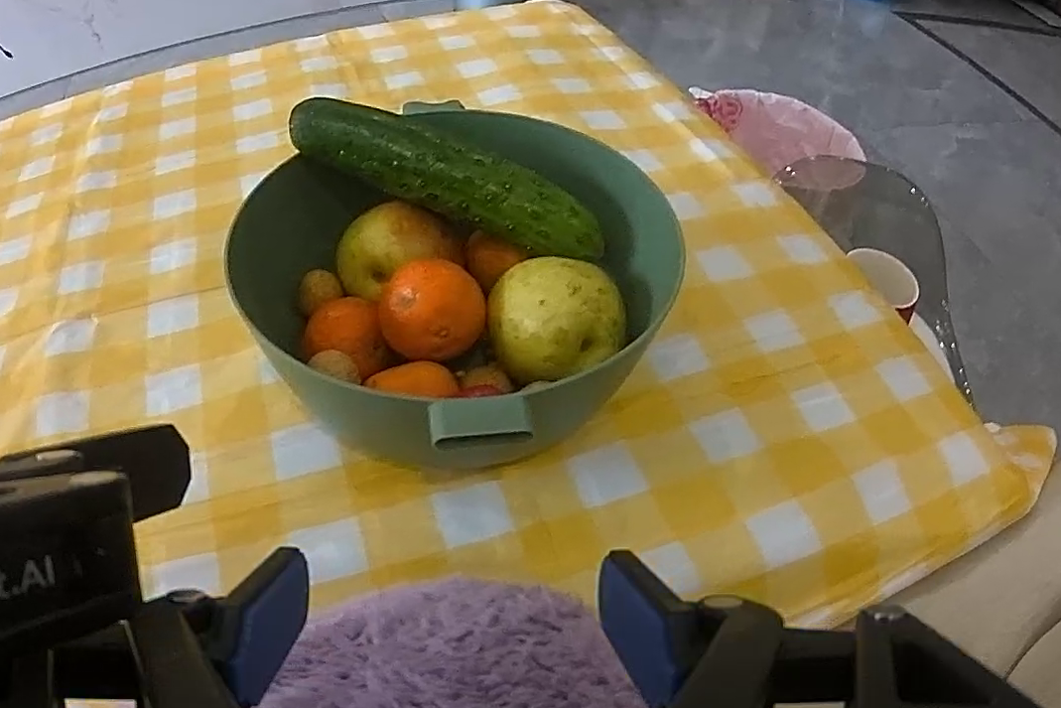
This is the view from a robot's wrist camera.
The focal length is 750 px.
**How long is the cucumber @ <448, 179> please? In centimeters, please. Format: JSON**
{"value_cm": 16.0}

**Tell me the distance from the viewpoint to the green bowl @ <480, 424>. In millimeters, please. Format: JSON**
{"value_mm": 244}

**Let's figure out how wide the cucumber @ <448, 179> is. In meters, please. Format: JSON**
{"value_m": 0.041}

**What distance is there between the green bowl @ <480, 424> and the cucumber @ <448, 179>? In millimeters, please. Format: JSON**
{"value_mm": 142}

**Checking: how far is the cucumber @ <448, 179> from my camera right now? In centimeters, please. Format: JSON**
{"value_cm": 33.6}

